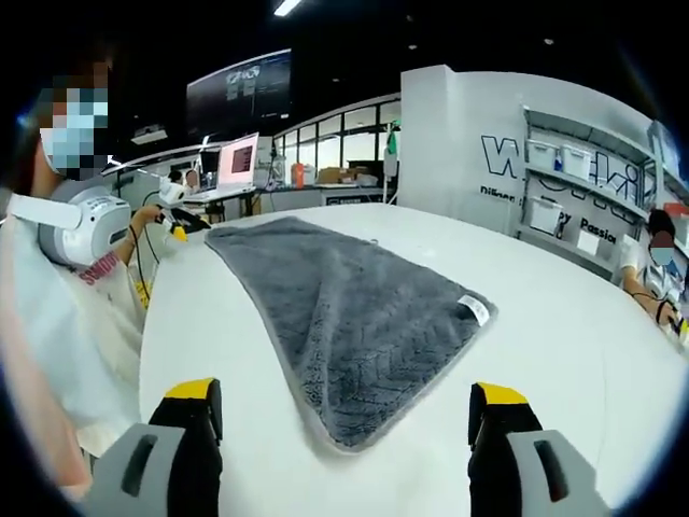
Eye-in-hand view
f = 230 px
Seen from the camera, the surface at 340,357 lies at a depth of 0.21 m.
The distance from the camera to the surface at 441,200 is 2.57 m.
The photo places the surface at 303,131 at a depth of 5.09 m.
From the viewpoint of this photo, the surface at 381,297 is 0.32 m away.
The surface at 454,402 is at a depth of 0.17 m.
The z-distance from the camera to the surface at 293,133 is 5.33 m.
The distance from the camera to the surface at 199,197 is 0.75 m.
